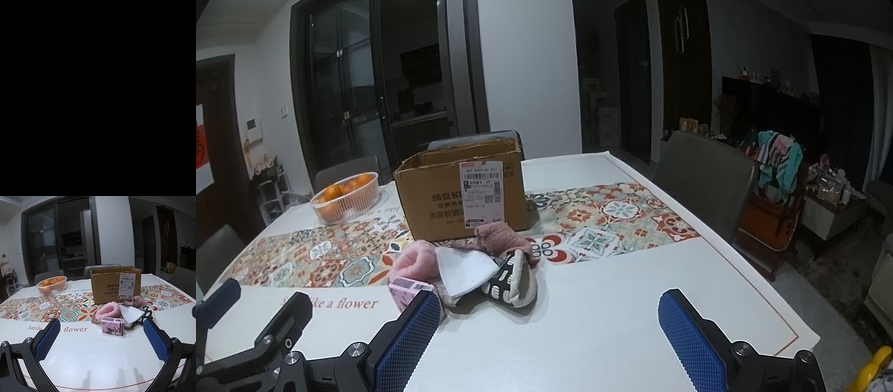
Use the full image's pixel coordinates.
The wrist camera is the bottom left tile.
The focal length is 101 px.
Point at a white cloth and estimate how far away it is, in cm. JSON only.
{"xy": [130, 314], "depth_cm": 33.3}
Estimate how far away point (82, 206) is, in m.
1.942
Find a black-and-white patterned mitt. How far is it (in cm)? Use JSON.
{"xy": [148, 312], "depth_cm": 31.2}
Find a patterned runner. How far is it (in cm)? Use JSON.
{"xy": [53, 308], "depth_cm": 48.1}
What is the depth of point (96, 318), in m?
0.335
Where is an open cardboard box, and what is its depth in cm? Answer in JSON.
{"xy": [115, 284], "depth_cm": 44.5}
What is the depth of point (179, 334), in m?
0.242
